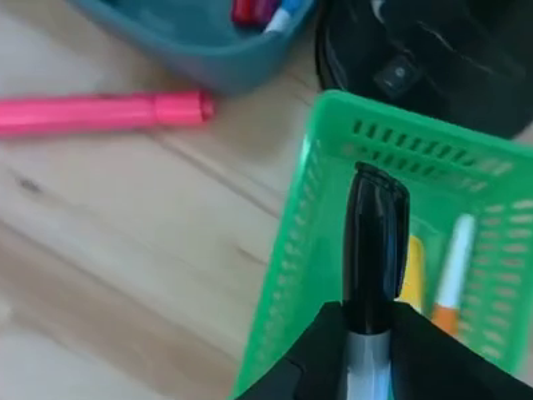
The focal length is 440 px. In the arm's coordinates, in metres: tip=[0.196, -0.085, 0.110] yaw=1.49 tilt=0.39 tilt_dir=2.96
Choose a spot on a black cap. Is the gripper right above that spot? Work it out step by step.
Black cap: pixel (368, 248)
Spot straight below the gripper: (368, 317)
Error right in the picture ≈ -0.002 m
Error up in the picture ≈ 0.017 m
Picture right, in the arm's axes = (cos(yaw), sin(yaw)) = (cos(1.49), sin(1.49)) = (0.081, 0.997)
Picture up, in the arm's axes = (-sin(yaw), cos(yaw)) = (-0.997, 0.081)
Move = error right × picture right + error up × picture up = -0.002 × (0.081, 0.997) + 0.017 × (-0.997, 0.081) = (-0.017, -0.001) m
New position = tip + move = (0.196, -0.085) + (-0.017, -0.001) = (0.179, -0.086) m
Length of the move = √((-0.017)² + (-0.001)²) = 0.017 m
Lined up (within 0.02 m)? 0.017 < 0.02, so yes
